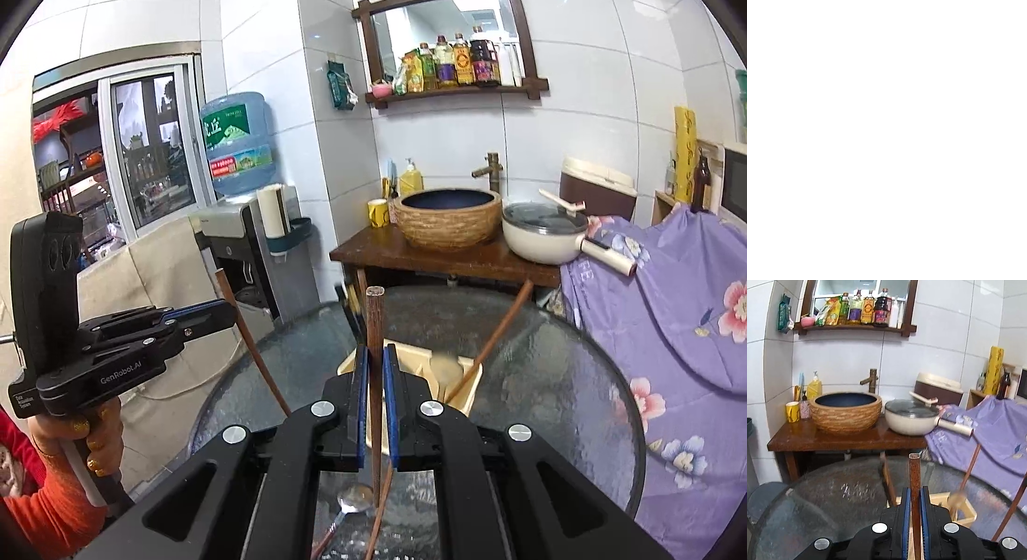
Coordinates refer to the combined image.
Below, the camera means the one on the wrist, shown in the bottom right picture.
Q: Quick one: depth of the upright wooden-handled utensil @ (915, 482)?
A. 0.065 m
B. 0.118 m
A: B.
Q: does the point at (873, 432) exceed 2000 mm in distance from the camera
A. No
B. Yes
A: A.
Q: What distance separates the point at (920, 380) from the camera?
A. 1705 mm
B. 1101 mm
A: B.
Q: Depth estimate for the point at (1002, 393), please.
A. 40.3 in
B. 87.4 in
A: A.
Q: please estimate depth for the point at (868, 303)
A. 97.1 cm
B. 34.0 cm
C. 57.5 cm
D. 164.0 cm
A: A.
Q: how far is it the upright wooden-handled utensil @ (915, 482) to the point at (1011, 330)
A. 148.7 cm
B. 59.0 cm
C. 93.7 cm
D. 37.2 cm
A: A.
